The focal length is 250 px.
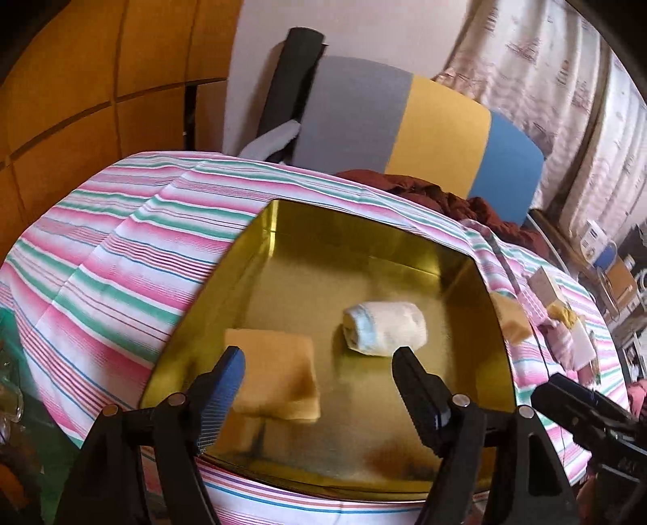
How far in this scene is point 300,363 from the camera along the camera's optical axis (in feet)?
0.528

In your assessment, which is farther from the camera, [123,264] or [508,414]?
[123,264]

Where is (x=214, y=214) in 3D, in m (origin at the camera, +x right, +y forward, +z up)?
(-0.145, 0.319, 0.095)

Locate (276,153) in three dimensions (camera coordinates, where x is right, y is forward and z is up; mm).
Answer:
(-180, 962, 554)

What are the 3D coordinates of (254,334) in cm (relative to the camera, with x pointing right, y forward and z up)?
(-4.5, 16.9, -3.7)

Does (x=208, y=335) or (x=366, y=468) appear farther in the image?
(x=208, y=335)

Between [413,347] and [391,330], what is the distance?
0.030m

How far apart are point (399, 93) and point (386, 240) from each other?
31.86 inches

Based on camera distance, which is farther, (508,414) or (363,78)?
(363,78)

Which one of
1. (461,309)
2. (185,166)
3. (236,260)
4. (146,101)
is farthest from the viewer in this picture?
(146,101)

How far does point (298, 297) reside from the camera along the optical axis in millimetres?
248

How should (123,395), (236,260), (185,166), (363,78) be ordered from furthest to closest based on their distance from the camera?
(363,78) > (185,166) > (236,260) > (123,395)

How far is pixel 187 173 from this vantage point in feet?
1.285

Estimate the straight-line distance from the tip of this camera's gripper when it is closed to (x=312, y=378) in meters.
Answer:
0.039

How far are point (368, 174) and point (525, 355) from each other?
637 millimetres

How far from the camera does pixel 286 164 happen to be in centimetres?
96.5

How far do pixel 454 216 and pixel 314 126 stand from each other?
0.620m

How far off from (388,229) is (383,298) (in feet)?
0.281

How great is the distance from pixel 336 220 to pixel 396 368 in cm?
22.2

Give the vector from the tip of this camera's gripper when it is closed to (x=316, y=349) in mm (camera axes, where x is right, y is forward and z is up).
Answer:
(-1, 82, -25)

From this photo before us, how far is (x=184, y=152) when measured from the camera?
46.7 cm

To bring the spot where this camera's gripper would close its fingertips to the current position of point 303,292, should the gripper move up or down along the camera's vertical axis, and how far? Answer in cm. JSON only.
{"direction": "up", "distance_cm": 2.4}

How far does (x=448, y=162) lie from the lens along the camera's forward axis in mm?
809

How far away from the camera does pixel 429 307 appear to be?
273 millimetres

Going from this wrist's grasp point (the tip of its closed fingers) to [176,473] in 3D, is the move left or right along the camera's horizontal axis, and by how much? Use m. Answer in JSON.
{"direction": "left", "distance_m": 0.036}

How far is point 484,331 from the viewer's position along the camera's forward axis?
0.220 metres

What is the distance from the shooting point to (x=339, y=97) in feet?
2.476
